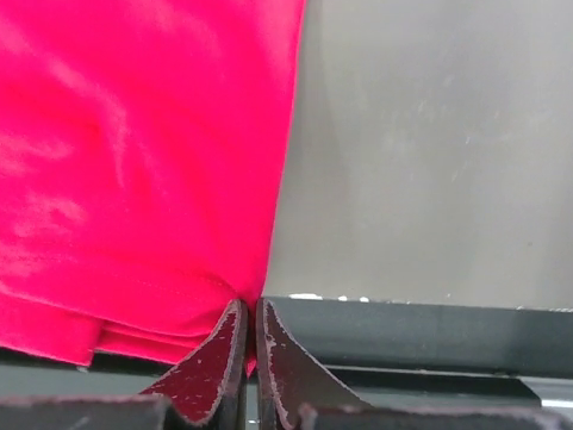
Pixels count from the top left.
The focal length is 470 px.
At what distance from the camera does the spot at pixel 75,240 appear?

Estimated at 6.3 in.

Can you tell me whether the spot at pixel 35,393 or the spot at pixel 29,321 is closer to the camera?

It's the spot at pixel 29,321.

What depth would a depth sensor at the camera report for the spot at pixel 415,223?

Estimated at 7.5 in.

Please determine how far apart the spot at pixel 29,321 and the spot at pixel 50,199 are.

Estimated: 1.7 in.

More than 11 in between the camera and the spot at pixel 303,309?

No.

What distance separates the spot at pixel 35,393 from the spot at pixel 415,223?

Close to 7.7 in.

